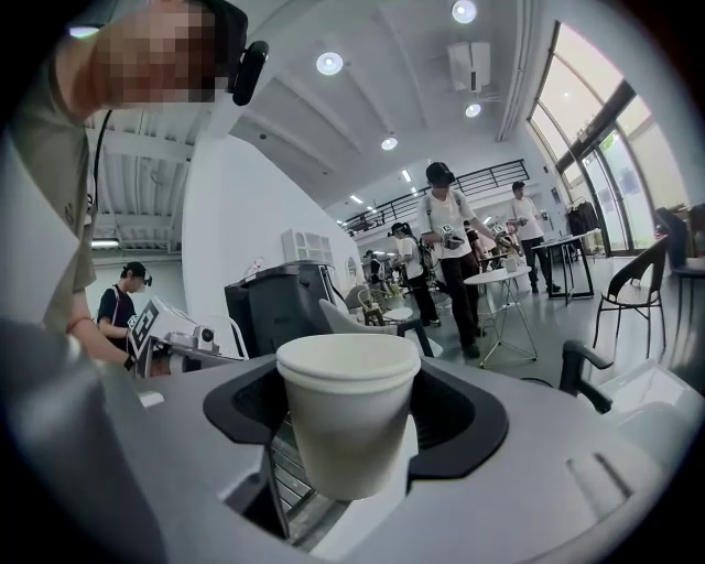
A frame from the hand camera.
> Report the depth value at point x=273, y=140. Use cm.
394.8 centimeters
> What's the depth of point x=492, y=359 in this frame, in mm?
976 millimeters
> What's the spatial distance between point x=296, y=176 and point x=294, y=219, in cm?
378.9 centimeters
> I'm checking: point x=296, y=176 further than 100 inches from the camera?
Yes
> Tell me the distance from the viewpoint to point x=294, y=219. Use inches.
115.5 inches
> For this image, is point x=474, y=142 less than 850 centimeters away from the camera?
Yes
